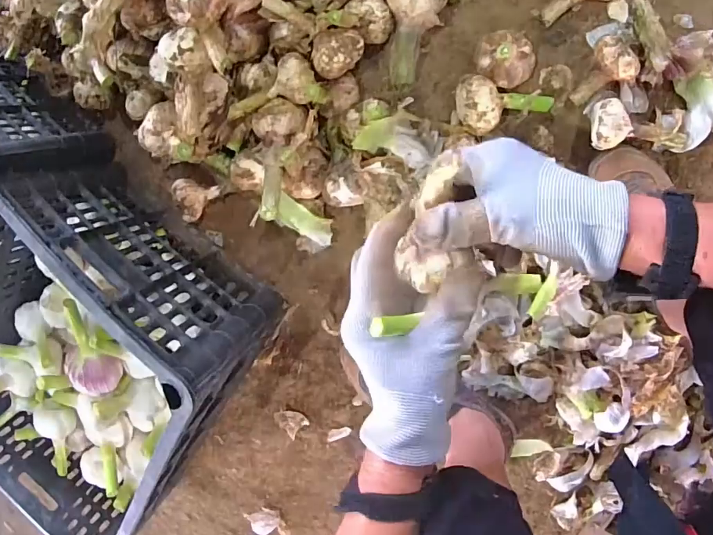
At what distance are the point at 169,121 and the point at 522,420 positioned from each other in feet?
1.680

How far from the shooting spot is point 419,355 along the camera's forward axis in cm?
27.7

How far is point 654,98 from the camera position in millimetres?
408

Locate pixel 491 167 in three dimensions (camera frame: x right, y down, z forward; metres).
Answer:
(0.079, -0.058, 0.270)

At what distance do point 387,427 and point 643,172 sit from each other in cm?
34.3

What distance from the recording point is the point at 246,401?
1.951 feet

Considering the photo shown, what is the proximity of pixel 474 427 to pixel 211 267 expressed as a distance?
32.6 cm

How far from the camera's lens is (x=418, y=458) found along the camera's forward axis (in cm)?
28.8

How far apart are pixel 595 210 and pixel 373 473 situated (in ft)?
0.691

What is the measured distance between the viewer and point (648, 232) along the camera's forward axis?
23.0 cm

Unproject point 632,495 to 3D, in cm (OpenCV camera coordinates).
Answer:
(24.4, 21.7, 35.3)

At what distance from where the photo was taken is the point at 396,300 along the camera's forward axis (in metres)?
0.310

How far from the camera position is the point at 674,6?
0.373 metres

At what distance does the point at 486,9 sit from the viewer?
422 mm

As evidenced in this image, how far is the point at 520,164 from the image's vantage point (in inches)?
10.20

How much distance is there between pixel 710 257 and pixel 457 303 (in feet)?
0.496

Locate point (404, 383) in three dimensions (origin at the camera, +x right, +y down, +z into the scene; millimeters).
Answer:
(27, 69, 281)

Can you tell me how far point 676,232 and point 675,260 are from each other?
17 mm
